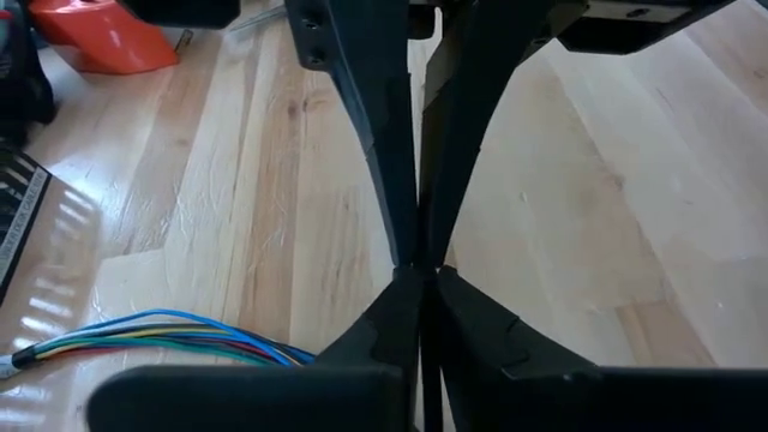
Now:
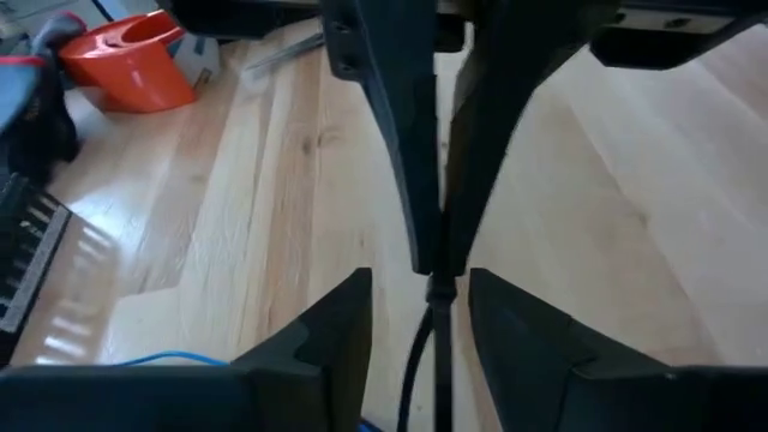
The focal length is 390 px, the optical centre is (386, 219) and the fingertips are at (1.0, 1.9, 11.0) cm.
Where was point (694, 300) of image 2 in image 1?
[661, 260]
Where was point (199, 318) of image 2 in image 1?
[185, 278]
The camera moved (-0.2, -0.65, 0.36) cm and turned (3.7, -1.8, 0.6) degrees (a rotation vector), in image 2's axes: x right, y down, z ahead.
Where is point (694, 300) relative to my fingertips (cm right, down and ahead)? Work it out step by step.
In image 1: (661, 260)
Lens distortion: small
Without the rotation = (661, 260) rotated by (-3.7, 1.8, -0.6) degrees = (683, 284)
Disparity in y = 284 - 300 = -16 px
Pixels from centre = 284 - 219 = 65 px
Depth = (focal length × move down - pixels from centre × move ahead) / disparity = (390 × (-0.65) - 65 × 0.36) / (-16) = (-253.5 - 23.4) / (-16) = -276.9 / (-16) = 17.3 cm
Right of the camera ≈ 13.8 cm
Down from the camera ≈ 3.7 cm
From the fingertips = (right, down, depth) - fingertips = (13.8, 3.7, 17.3) - (1.0, 1.9, 11.0) = (12.8, 1.8, 6.3) cm
Between the fingers? no
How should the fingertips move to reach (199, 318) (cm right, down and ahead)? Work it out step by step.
In image 1: (185, 278)
Lens distortion: small
Without the rotation = (185, 278) rotated by (-3.7, 1.8, -0.6) degrees = (199, 305)
Disparity in y = 305 - 318 = -13 px
Pixels from centre = 305 - 219 = 86 px
Depth = (focal length × move down - pixels from centre × move ahead) / disparity = (390 × (-0.65) - 86 × 0.36) / (-13) = (-253.5 - 30.96) / (-13) = -284.46 / (-13) = 21.9 cm
Right of the camera = (x - centre x) × depth / focal length = (199 - 386) × 21.9 / 390 = -10.5 cm
Down from the camera = (y - centre y) × depth / focal length = (318 - 219) × 21.9 / 390 = 5.6 cm
From the fingertips = (right, down, depth) - fingertips = (-10.5, 5.6, 21.9) - (1.0, 1.9, 11.0) = (-11.5, 3.7, 10.9) cm
Between the fingers? no
